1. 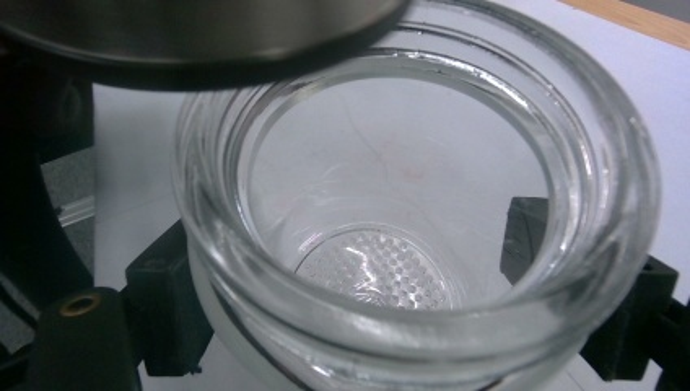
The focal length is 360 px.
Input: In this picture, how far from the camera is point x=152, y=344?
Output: 0.065 m
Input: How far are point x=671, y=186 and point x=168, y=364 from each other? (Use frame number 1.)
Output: 0.290 m
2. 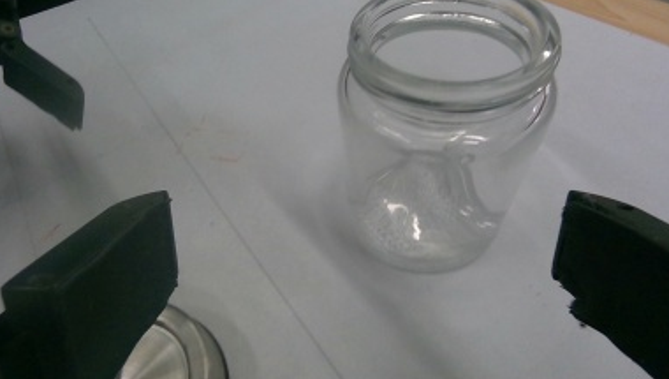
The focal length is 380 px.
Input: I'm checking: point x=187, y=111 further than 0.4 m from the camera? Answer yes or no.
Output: No
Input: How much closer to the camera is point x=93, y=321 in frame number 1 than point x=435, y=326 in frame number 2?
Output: 0.107 m
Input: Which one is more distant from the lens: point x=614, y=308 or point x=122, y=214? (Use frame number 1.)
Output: Point x=122, y=214
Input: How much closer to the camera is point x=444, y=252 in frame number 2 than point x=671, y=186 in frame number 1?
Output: 0.041 m
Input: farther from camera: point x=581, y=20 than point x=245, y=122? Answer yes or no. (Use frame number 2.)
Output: Yes
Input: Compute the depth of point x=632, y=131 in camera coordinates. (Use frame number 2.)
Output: 0.221 m
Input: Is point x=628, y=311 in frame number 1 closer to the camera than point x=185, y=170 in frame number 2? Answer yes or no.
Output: Yes
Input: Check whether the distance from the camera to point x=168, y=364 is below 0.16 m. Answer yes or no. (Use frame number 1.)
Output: Yes
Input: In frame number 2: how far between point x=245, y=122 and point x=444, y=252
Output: 0.148 m
